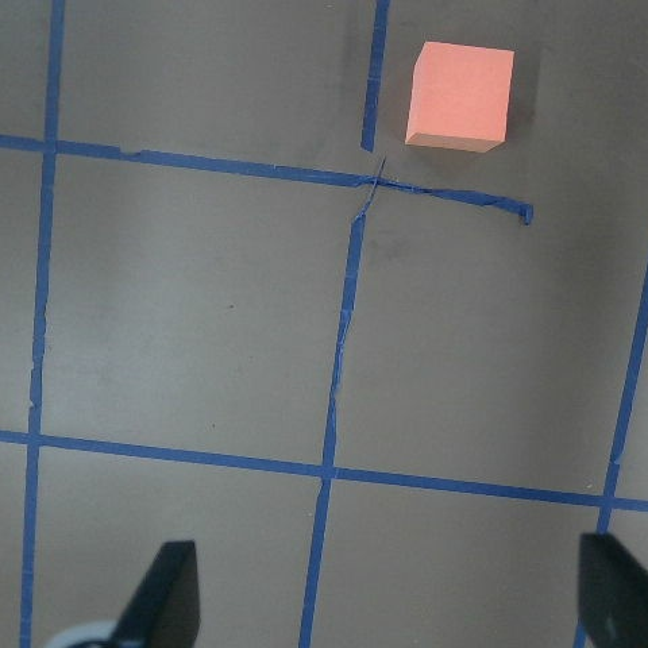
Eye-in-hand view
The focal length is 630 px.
[INFO] Fingers up or down in cam image for the orange block @ 459,104: up
[INFO] the orange block @ 459,104 L/R: right
[INFO] fingertip plane to the orange block @ 459,104 (inches): 11
